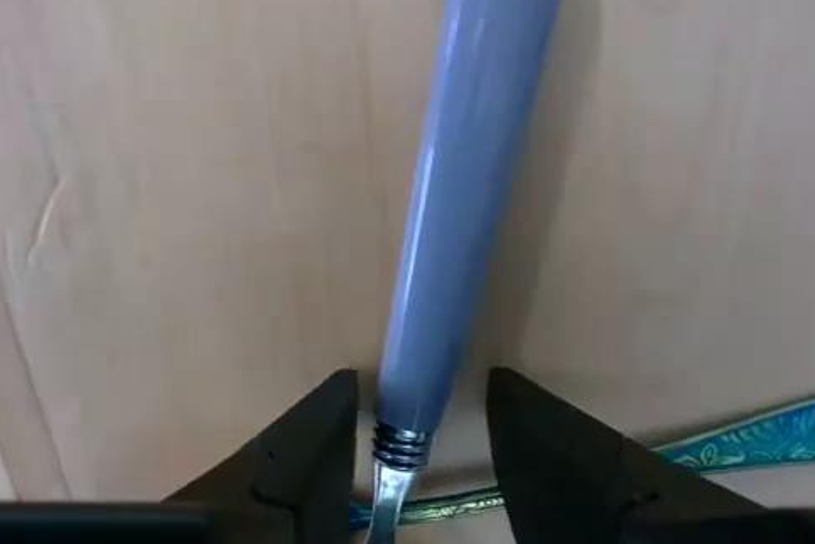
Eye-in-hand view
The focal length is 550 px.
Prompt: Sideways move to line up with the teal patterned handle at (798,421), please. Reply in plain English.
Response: About 6.8 centimeters to the right, I think.

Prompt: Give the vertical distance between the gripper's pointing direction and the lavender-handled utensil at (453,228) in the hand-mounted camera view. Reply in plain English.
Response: That's 3.7 centimeters up, gripper frame.

